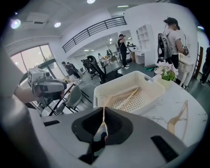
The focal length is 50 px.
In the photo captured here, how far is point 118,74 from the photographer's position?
4.146ft

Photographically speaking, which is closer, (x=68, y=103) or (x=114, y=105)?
(x=114, y=105)

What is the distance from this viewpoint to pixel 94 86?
2123 millimetres

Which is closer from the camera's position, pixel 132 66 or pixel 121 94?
pixel 121 94

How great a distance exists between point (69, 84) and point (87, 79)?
190.8 cm

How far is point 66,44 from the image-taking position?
3.297 meters

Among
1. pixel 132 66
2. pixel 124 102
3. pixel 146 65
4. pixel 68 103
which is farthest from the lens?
pixel 132 66

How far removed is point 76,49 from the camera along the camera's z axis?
3668mm

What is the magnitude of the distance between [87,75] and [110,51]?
3270 millimetres

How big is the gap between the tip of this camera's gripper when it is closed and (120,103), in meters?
0.282

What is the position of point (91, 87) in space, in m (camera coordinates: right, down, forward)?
(-0.554, 0.197, 2.142)

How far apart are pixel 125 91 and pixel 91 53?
212.22 inches

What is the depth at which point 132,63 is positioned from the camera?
2718mm

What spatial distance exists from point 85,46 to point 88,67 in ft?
9.286

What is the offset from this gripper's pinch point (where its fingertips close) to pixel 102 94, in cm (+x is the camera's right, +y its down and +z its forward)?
(-1.3, 4.0, 29.3)

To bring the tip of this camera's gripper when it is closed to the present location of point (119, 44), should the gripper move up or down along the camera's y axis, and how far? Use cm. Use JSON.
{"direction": "up", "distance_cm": 183.2}

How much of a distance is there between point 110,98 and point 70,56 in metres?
5.969

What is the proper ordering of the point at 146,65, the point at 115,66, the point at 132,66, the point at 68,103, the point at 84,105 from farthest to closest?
the point at 115,66
the point at 132,66
the point at 146,65
the point at 84,105
the point at 68,103

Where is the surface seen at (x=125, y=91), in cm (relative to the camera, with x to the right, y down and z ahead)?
(17.5, 7.4, 40.0)

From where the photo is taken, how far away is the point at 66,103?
76.7 cm

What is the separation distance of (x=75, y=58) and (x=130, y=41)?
18.808ft

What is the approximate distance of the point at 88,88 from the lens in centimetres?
221.3

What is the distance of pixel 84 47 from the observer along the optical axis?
3.660m

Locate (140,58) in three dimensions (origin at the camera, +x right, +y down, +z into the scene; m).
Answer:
(1.954, -1.315, 2.152)

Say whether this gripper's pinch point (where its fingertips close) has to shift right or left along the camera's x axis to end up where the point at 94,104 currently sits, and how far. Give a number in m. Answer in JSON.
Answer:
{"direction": "left", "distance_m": 0.044}

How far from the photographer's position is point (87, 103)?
1484 millimetres

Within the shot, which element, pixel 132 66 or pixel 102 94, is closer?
pixel 102 94
